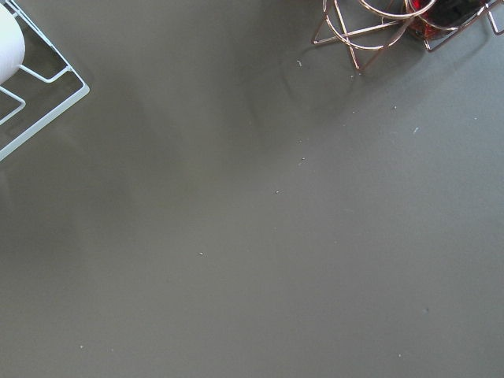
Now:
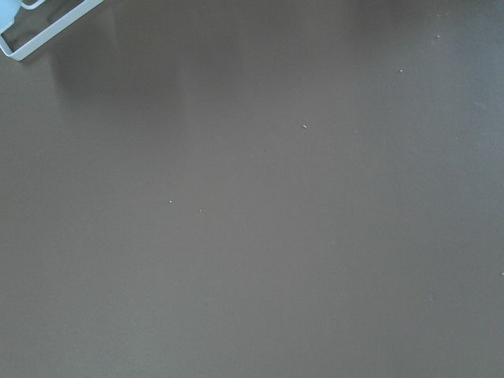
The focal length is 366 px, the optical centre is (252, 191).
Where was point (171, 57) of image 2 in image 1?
[66, 209]
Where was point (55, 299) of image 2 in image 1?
out of view
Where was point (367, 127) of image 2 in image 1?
[257, 245]
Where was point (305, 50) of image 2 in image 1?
[191, 185]
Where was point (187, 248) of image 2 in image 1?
out of view
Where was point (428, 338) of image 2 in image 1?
out of view
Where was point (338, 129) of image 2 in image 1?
[231, 251]
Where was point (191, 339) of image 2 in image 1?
out of view
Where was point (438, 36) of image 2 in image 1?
[303, 158]
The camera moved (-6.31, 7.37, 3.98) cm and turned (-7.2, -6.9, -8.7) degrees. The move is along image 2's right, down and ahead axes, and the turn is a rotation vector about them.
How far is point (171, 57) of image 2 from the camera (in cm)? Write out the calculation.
Same point in image 1: (66, 209)
Lens distortion: small
With the camera's turn undone = (66, 209) rotated by (7.2, 6.9, 8.7) degrees = (120, 139)
Shift in y = 139 - 57 = 82 px
Pixels from centre = 139 - 191 = -52 px
Depth = (focal length · move down - pixels from centre · move ahead) / shift = (366 · 7.37 - (-52) · 3.98) / 82 = (2697.42 - (-206.96)) / 82 = 2904.38 / 82 = 35.4 cm
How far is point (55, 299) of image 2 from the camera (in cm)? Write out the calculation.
Same point in image 1: out of view, so can't triangulate
Estimated depth ≈ 37.3 cm
